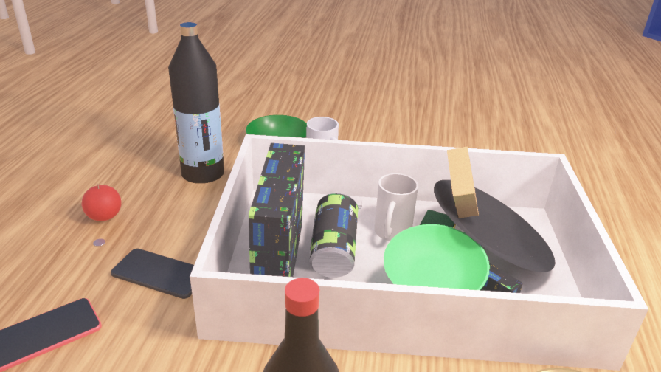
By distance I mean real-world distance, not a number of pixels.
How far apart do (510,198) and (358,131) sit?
0.412 metres

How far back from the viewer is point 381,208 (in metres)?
1.016

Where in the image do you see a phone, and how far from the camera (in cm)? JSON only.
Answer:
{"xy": [156, 272], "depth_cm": 93.9}

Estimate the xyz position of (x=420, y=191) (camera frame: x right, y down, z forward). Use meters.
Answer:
(0.175, 0.011, 1.137)

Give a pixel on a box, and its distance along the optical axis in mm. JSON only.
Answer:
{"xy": [277, 212], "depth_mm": 813}

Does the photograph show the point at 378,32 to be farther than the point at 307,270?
Yes

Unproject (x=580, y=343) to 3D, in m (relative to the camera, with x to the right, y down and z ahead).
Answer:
(0.341, 0.215, 0.794)

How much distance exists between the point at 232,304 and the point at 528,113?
1.024 metres

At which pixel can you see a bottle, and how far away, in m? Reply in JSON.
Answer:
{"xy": [196, 108], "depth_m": 1.086}

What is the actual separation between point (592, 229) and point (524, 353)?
0.238 m

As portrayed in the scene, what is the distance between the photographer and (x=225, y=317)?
2.659 feet

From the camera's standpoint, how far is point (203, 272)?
779 mm

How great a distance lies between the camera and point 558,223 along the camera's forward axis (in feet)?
3.467

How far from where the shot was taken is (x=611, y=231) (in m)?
1.091

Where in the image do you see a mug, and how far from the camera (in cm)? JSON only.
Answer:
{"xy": [395, 204], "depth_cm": 98.6}

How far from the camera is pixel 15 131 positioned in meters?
1.330

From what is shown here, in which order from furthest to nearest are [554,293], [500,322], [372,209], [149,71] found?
[149,71] → [372,209] → [554,293] → [500,322]

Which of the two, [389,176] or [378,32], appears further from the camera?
[378,32]

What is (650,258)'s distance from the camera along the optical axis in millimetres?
1028

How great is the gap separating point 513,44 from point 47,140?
4.762 feet

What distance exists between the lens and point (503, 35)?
202.0 cm
